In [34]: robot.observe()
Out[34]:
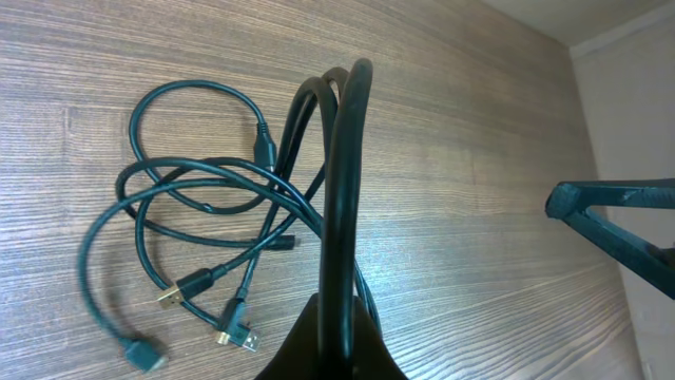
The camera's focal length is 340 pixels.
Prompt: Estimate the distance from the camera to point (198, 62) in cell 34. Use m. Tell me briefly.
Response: Point (198, 62) in cell 34 sits 0.309 m from the camera.

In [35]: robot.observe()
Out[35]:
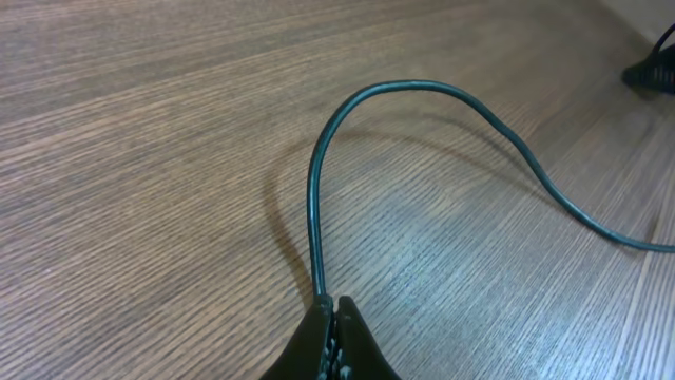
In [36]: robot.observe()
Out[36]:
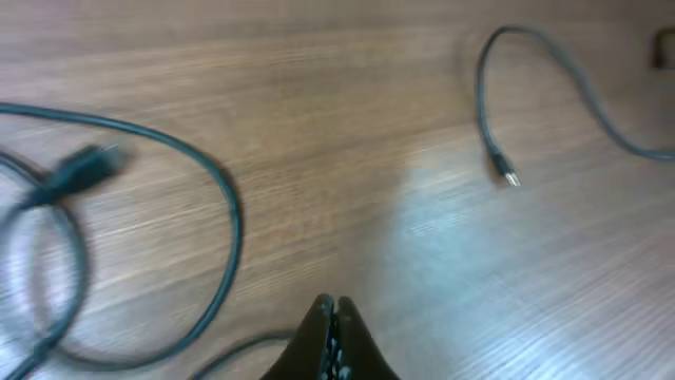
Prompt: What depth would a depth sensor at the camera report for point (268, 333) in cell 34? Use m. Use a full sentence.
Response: The distance between the camera and point (268, 333) in cell 34 comes out to 0.298 m.

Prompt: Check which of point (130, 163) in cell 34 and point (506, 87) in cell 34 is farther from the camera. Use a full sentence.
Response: Checking point (130, 163) in cell 34 against point (506, 87) in cell 34, the farther from the camera turns out to be point (506, 87) in cell 34.

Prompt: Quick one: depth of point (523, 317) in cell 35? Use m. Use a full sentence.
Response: In camera coordinates, point (523, 317) in cell 35 has a depth of 0.184 m.

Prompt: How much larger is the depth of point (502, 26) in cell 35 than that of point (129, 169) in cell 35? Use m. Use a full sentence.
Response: Seen from the camera, point (502, 26) in cell 35 lies further off than point (129, 169) in cell 35 by about 0.210 m.

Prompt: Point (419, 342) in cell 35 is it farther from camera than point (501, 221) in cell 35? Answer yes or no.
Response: no

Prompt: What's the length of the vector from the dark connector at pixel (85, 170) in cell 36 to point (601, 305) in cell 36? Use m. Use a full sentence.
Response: From the dark connector at pixel (85, 170) in cell 36 to point (601, 305) in cell 36 it is 0.432 m.

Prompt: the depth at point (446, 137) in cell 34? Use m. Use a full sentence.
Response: The z-distance from the camera to point (446, 137) in cell 34 is 0.489 m.

